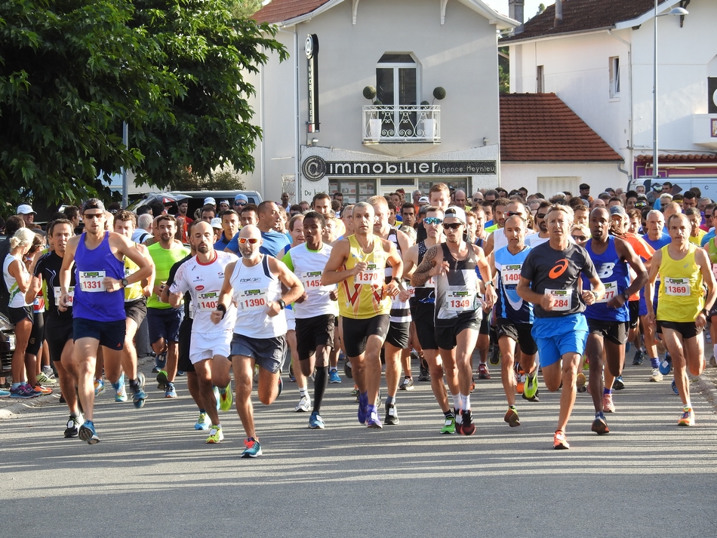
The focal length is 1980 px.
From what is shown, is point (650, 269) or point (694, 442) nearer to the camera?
point (694, 442)

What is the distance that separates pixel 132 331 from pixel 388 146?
45.0 meters

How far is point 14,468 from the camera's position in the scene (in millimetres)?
15426

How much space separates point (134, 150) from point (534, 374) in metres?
17.4

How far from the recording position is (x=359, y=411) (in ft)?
60.5

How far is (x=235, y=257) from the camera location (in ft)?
58.4

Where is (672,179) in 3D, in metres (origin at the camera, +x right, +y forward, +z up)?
(7.52, 47.48, 2.13)

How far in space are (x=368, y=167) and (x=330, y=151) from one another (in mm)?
1630

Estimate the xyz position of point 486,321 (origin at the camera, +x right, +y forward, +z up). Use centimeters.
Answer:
(142, 2204, -58)

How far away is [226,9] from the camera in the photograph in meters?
55.4

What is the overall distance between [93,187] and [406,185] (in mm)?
32635

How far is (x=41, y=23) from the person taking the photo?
32.7 m

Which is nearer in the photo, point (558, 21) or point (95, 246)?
point (95, 246)

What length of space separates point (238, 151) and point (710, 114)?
25029 mm

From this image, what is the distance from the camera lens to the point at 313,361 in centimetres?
1907

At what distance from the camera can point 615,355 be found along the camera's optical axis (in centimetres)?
1905

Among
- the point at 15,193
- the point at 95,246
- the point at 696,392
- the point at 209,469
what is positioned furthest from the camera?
the point at 15,193

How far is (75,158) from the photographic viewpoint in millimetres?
33759

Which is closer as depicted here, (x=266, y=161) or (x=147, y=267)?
(x=147, y=267)

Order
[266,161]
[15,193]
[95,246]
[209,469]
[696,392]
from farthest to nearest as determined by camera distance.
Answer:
[266,161]
[15,193]
[696,392]
[95,246]
[209,469]

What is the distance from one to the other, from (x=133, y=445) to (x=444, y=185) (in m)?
7.86

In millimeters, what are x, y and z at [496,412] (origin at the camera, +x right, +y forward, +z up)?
(1354, 19409, -1402)

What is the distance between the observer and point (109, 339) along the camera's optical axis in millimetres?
17708
